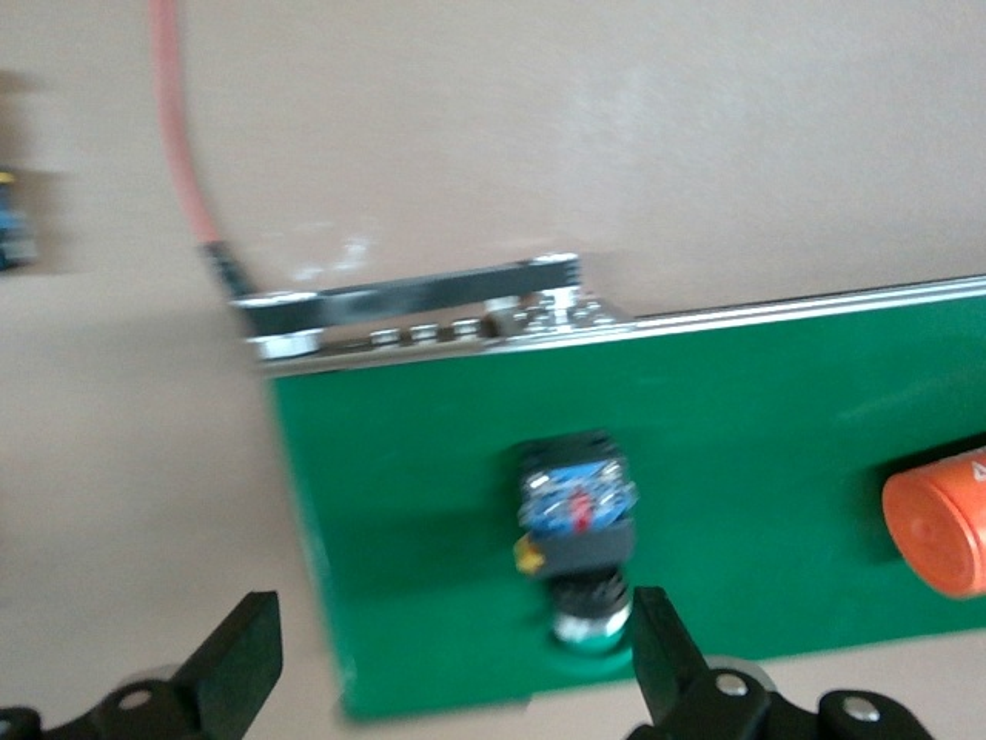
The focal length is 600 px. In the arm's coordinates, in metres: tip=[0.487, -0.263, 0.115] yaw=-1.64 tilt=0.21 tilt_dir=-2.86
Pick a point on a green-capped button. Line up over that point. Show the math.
Green-capped button: pixel (578, 532)
Spot straight below the gripper: (457, 497)
Gap right in the image ≈ 0.043 m
Gap up in the image ≈ -0.010 m
Image right, in the arm's axes = (cos(yaw), sin(yaw)) = (cos(-1.64), sin(-1.64)) = (-0.069, -0.998)
Image up, in the arm's axes = (-sin(yaw), cos(yaw)) = (0.998, -0.069)
Move = gap right × image right + gap up × image up = 0.043 × (-0.069, -0.998) + (-0.010) × (0.998, -0.069) = (-0.013, -0.042) m
New position = tip + move = (0.487, -0.263) + (-0.013, -0.042) = (0.474, -0.305) m
Length of the move = √((-0.013)² + (-0.042)²) = 0.044 m
Lined up already (within 0.02 m)? 0.044 ≥ 0.02, so no
